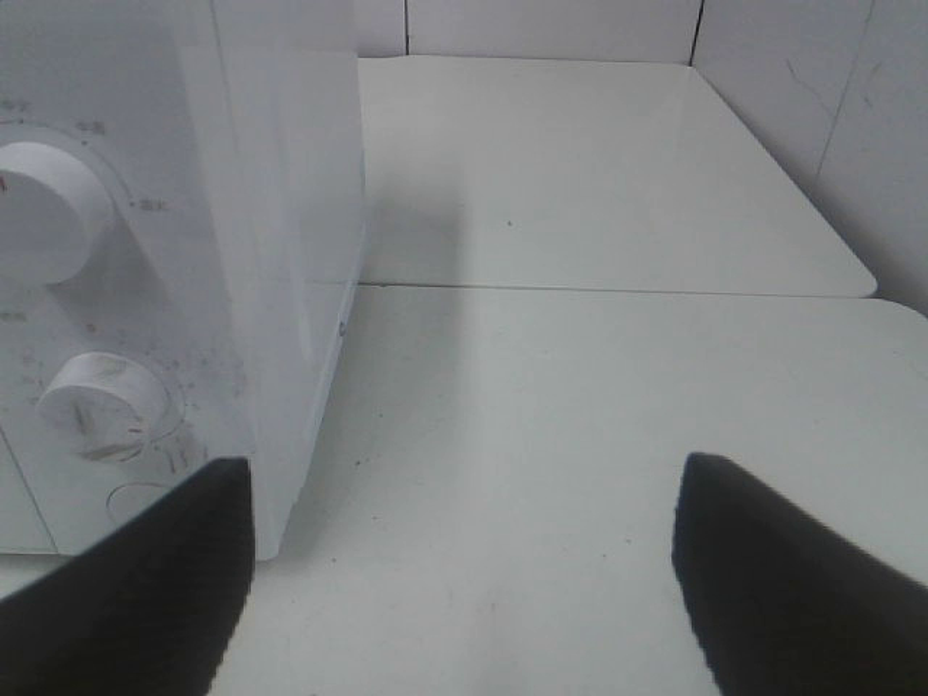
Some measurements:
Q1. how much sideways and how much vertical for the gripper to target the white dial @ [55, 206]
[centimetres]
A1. 11 centimeters to the left, 3 centimeters up

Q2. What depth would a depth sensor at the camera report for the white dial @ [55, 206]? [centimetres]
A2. approximately 20 centimeters

